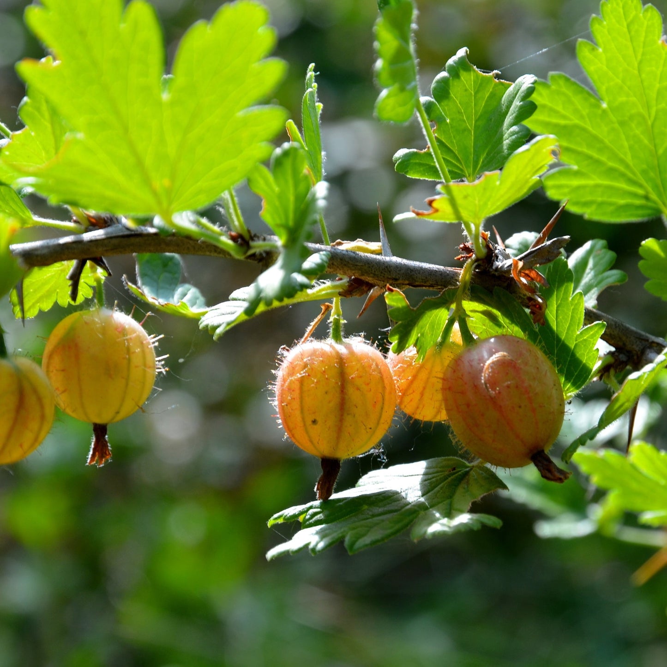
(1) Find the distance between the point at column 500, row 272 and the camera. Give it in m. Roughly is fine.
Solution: Approximately 0.13 m.
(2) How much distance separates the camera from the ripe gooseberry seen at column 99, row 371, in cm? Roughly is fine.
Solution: I'd say 14 cm.
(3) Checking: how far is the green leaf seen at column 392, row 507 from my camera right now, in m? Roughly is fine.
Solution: Approximately 0.13 m.
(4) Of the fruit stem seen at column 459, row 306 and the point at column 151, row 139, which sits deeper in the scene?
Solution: Probably the fruit stem seen at column 459, row 306.
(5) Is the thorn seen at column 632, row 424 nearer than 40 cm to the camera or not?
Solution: Yes
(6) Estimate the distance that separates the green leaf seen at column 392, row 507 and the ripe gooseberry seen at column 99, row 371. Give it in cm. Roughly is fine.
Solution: My estimate is 4 cm.
